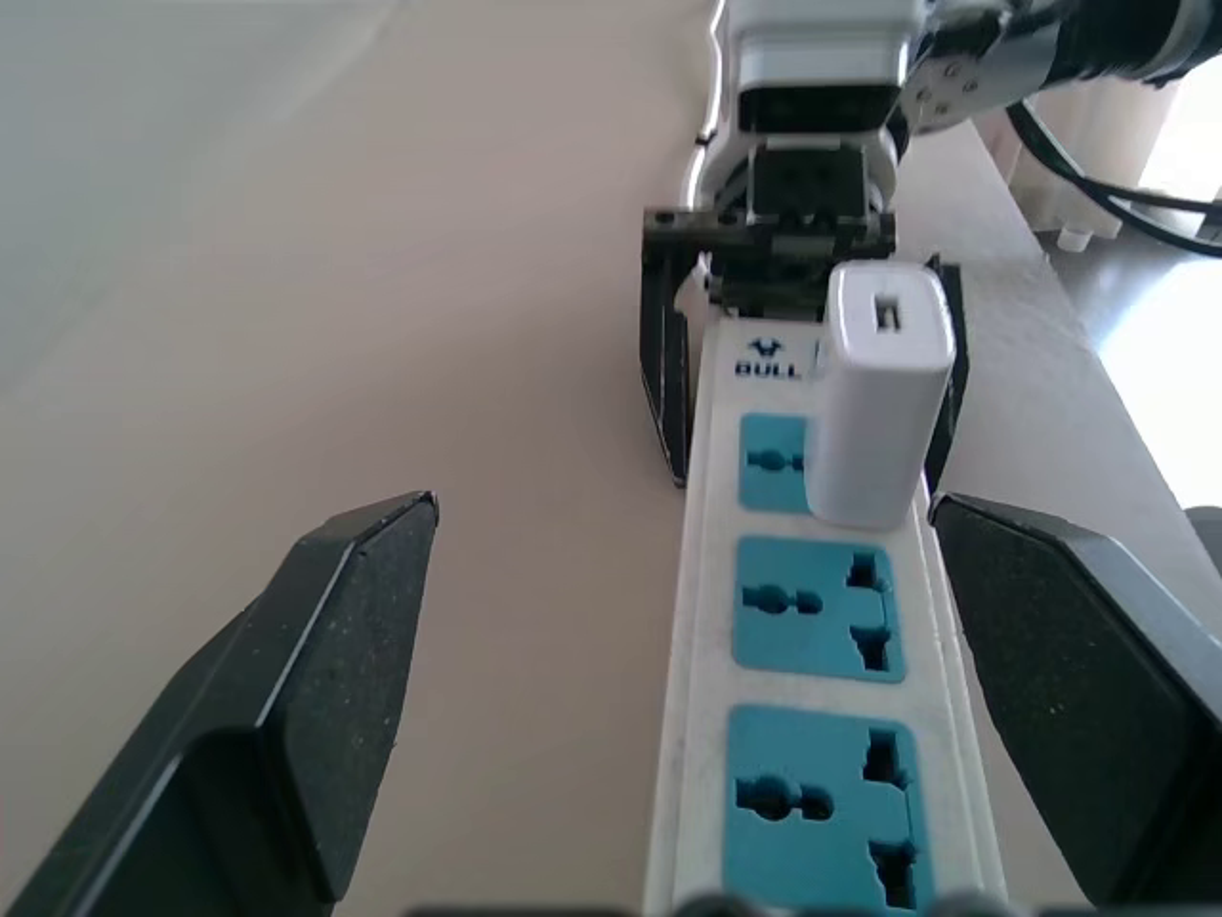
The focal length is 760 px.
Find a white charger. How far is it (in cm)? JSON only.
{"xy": [888, 342], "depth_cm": 14.2}
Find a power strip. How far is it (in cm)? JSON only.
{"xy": [821, 774], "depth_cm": 13.0}
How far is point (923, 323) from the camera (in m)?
0.14
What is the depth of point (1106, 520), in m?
0.22
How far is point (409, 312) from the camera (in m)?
0.30
